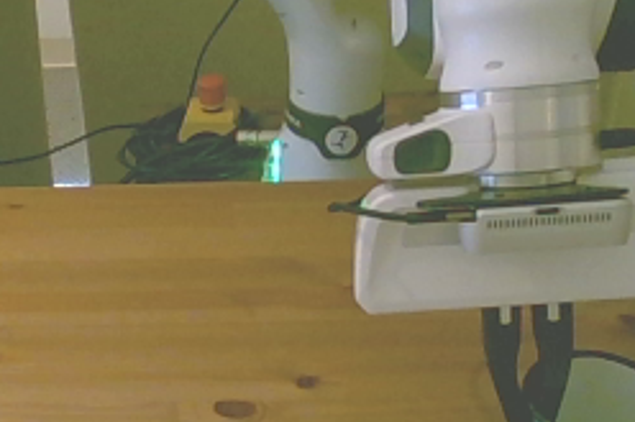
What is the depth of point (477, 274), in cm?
57.9
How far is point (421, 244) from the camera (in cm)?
58.1
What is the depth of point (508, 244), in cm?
57.4
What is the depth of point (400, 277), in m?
0.58
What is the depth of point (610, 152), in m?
0.57
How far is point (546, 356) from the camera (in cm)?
59.0
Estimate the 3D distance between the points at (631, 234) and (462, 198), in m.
0.10
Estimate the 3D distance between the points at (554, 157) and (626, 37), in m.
0.13
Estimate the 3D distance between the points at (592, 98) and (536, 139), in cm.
4.2
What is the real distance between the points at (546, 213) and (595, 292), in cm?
5.4
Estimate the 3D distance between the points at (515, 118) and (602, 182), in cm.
6.9
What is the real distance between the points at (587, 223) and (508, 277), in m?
0.05
